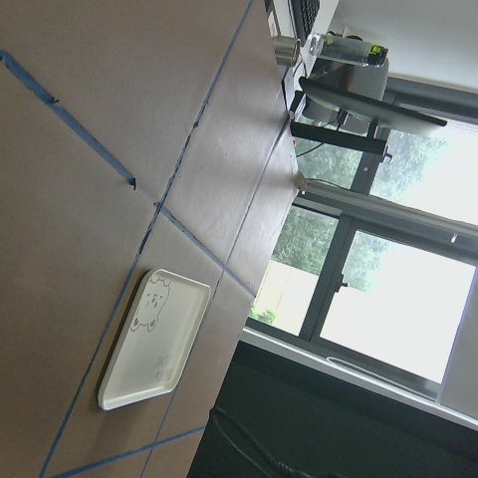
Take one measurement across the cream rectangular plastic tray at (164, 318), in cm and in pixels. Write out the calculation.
True size ≈ 22.7 cm
Edges: (132, 403), (180, 276)
Size in the image = sqrt((180 - 132)^2 + (403 - 276)^2) = 136 px
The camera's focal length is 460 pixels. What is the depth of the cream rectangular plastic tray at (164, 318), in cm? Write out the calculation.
Distance from the camera = focal length * true size / size in the image = 460 * 22.7 / 136 = 76.8 cm
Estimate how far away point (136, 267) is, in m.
0.662
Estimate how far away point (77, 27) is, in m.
0.419
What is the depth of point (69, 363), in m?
0.579
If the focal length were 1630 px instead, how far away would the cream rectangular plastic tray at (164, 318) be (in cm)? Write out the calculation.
Distance from the camera = focal length * true size / size in the image = 1630 * 22.7 / 136 = 272.1 cm
